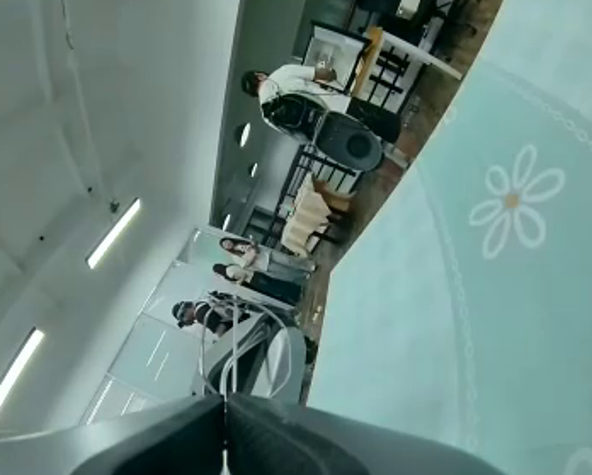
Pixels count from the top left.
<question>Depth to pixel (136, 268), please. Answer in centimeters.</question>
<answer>Approximately 367.6cm.</answer>
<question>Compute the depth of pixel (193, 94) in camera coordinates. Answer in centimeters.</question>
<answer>Roughly 316.5cm from the viewpoint.</answer>
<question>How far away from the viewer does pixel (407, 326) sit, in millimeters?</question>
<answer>About 422mm from the camera.</answer>
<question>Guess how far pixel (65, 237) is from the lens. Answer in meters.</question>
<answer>Depth: 2.714m.</answer>
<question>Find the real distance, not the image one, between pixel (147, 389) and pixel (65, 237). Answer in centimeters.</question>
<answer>Straight line: 252.9cm.</answer>
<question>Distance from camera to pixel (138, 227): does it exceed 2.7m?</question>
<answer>Yes</answer>
